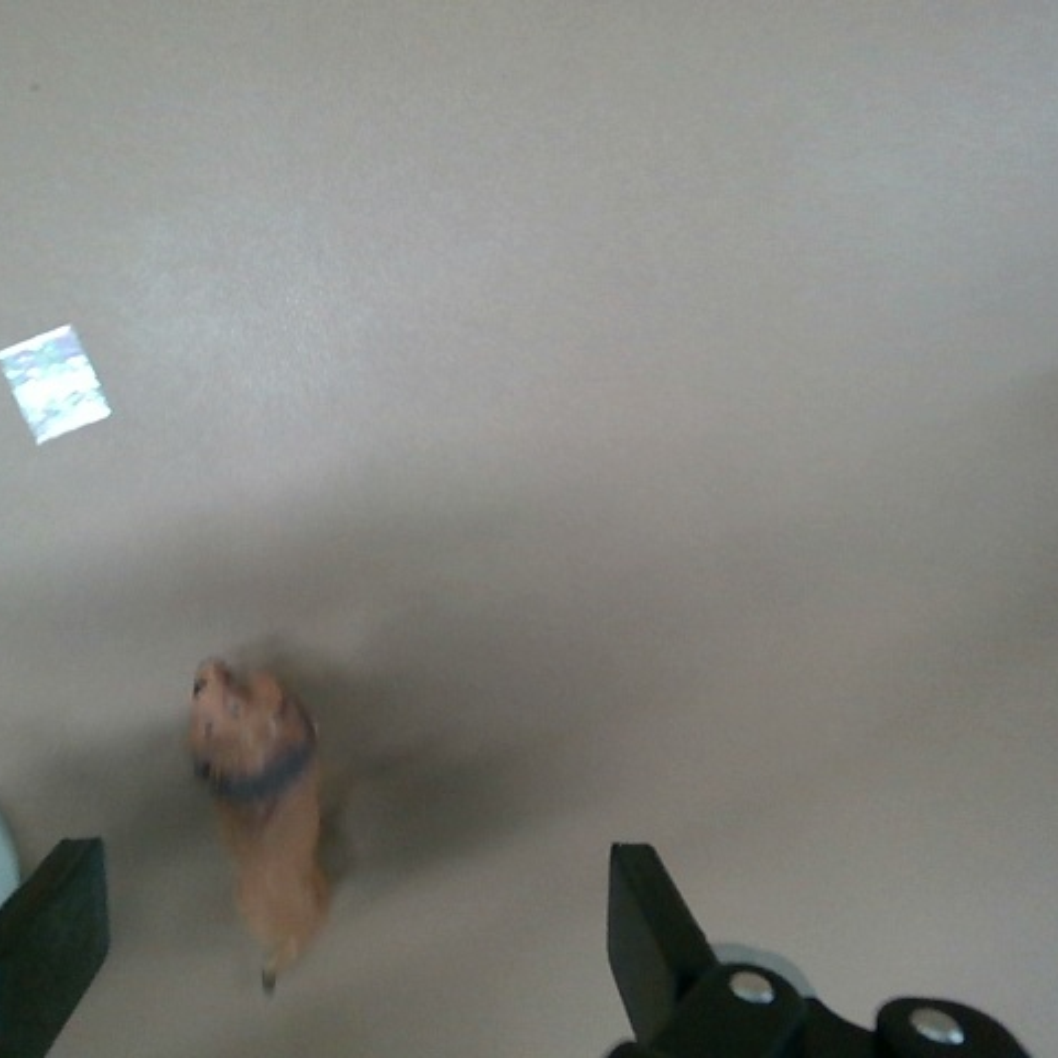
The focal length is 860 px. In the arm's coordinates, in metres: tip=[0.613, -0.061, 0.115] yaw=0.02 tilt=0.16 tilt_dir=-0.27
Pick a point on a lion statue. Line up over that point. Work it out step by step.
Lion statue: pixel (265, 805)
Where the gripper would land: (328, 679)
Offset right in the image ≈ -0.020 m
Offset up in the image ≈ -0.016 m
Image right, in the arm's axes = (cos(yaw), sin(yaw)) = (cos(0.02), sin(0.02)) = (1.000, 0.020)
Image up, in the arm's axes = (-sin(yaw), cos(yaw)) = (-0.020, 1.000)
Move = offset right * image right + offset up * image up = -0.020 * (1.000, 0.020) + (-0.016) * (-0.020, 1.000) = (-0.020, -0.016) m
Target = tip + move = (0.613, -0.061) + (-0.020, -0.016) = (0.593, -0.077) m
Length of the move = sqrt((-0.020)^2 + (-0.016)^2) = 0.026 m
Lined up before the move (within 0.02 m)? 0.026 >= 0.02, so no
